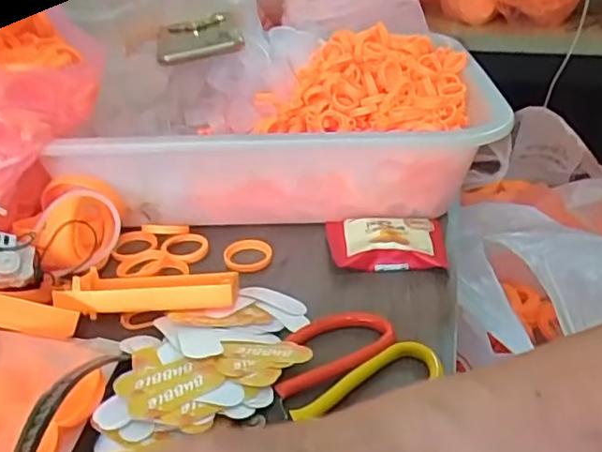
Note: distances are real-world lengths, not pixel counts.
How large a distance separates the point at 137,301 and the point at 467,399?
21.7 cm

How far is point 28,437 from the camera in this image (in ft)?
0.790

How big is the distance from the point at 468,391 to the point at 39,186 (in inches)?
14.19

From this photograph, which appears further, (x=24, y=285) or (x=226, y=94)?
(x=226, y=94)

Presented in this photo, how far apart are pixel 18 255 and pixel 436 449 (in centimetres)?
29.0

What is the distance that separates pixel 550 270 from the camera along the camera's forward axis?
0.540 m

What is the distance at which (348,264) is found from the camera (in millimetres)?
417

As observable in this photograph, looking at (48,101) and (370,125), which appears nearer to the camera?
(48,101)

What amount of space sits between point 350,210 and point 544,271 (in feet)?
0.671

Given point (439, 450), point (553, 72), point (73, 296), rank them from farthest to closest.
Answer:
point (553, 72), point (73, 296), point (439, 450)

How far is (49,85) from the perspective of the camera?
419 millimetres

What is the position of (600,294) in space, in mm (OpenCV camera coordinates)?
(262, 60, 520)

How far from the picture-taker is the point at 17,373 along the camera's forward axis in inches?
12.39

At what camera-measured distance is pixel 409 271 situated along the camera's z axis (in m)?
0.422

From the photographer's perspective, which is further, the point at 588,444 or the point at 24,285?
the point at 24,285

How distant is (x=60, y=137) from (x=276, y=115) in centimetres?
19.1

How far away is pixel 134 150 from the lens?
0.416 m

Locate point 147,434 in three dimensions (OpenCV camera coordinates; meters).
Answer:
(-0.075, 0.102, 0.298)

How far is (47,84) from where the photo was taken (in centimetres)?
41.9

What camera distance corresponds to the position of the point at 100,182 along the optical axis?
44.6 cm

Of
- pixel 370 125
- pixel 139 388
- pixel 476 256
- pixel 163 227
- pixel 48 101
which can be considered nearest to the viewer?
pixel 139 388

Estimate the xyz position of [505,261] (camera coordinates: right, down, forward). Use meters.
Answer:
(0.257, 0.044, 0.752)

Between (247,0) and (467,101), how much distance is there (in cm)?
26.3
